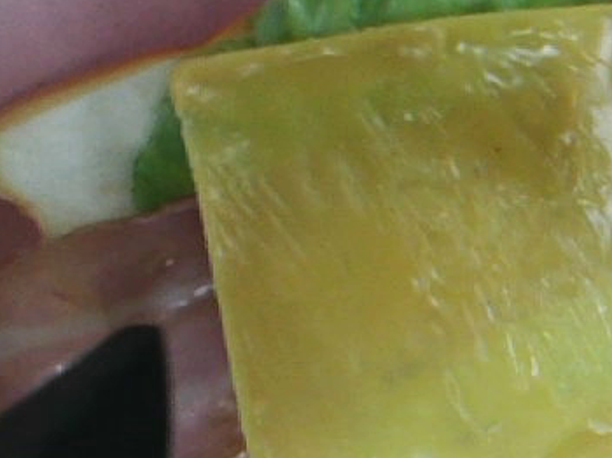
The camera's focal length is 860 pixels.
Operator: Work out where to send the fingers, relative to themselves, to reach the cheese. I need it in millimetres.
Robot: 1 millimeter to the left, 9 millimeters up and 16 millimeters forward, gripper frame.
